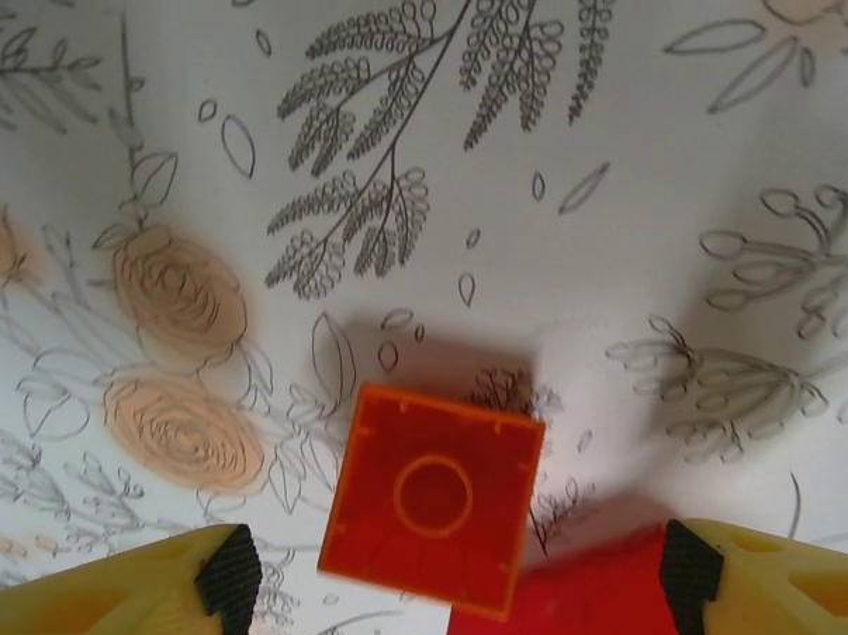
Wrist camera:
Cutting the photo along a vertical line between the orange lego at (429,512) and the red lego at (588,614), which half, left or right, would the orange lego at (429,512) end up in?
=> left
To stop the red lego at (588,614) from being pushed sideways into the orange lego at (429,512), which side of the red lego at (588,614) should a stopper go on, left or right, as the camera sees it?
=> left
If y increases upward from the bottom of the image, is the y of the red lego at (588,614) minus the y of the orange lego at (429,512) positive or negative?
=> negative
